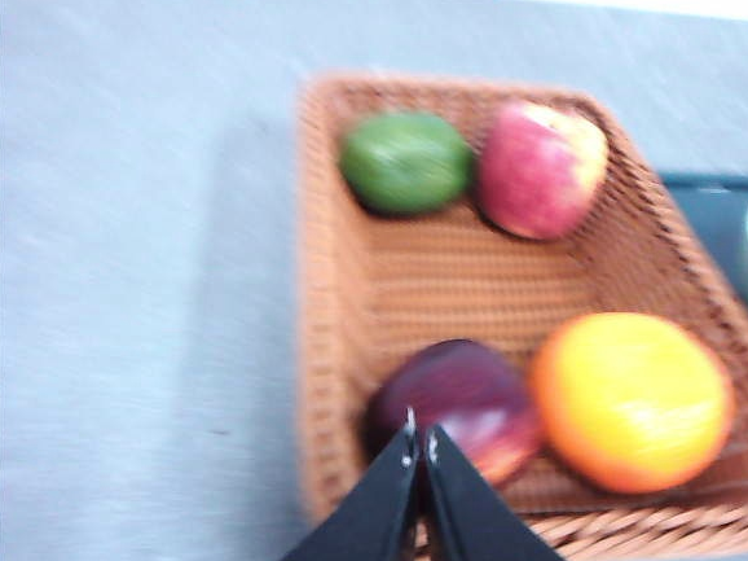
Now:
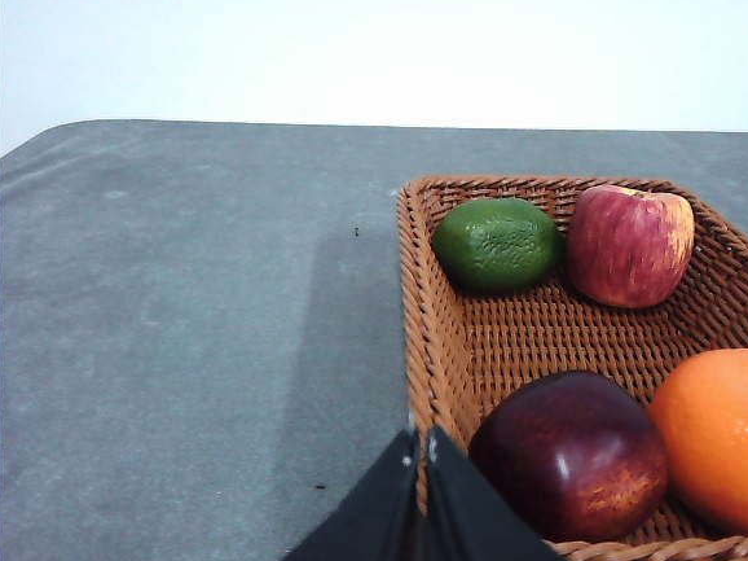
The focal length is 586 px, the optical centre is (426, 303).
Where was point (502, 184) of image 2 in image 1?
[418, 91]
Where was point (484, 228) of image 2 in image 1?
[393, 153]
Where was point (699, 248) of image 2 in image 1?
[610, 178]
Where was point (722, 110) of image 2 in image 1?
out of view
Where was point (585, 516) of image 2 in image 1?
hidden
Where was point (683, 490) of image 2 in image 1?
[553, 447]
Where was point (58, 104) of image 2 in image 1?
out of view
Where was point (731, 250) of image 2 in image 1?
[638, 188]
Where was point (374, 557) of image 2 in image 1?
on the gripper
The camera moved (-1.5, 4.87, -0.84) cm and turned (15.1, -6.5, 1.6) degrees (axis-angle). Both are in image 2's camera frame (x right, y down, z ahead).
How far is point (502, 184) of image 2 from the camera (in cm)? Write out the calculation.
Same point in image 1: (418, 91)
Lens distortion: small
With the camera's turn undone = (418, 91) rotated by (-15.1, 6.5, -1.6) degrees = (480, 253)
Shift in y = 253 - 184 = 69 px
Pixels from centre = 253 - 303 = -50 px
Depth = (focal length * move down - pixels from centre * move ahead) / shift = (586 * 4.87 - (-50) * (-0.84)) / 69 = (2853.82 - 42) / 69 = 2811.82 / 69 = 40.8 cm
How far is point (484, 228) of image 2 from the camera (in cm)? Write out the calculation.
Same point in image 1: (393, 153)
Lens distortion: small
With the camera's turn undone = (393, 153) rotated by (-15.1, 6.5, -1.6) degrees = (458, 311)
Shift in y = 311 - 228 = 83 px
Pixels from centre = 311 - 303 = 8 px
Depth = (focal length * move down - pixels from centre * move ahead) / shift = (586 * 4.87 - 8 * (-0.84)) / 83 = (2853.82 - (-6.72)) / 83 = 2860.54 / 83 = 34.5 cm
